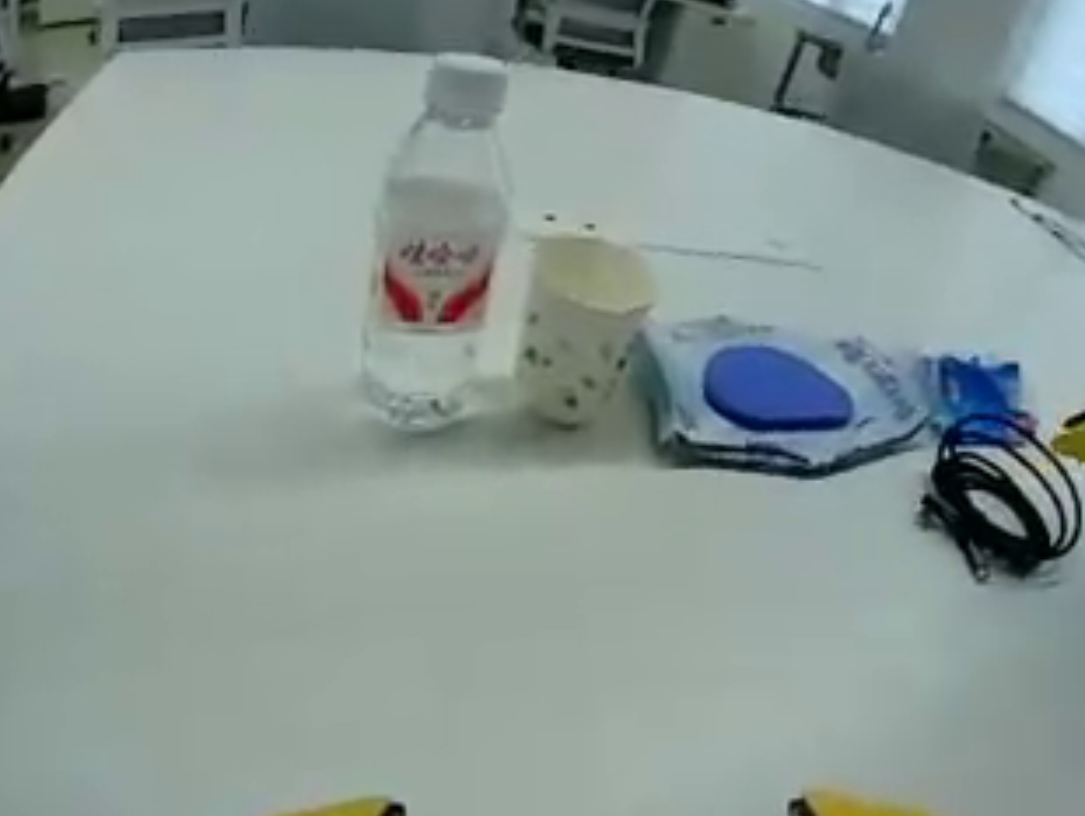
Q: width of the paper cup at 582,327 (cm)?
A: 5.1 cm or so.
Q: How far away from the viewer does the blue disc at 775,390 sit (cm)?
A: Roughly 44.7 cm from the viewpoint.
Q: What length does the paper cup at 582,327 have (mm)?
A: It's about 100 mm long.
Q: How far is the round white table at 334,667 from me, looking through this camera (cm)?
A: Close to 25.4 cm.
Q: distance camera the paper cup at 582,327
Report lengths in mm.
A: Roughly 336 mm.
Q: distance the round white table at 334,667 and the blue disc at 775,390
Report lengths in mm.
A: About 309 mm, straight-line.
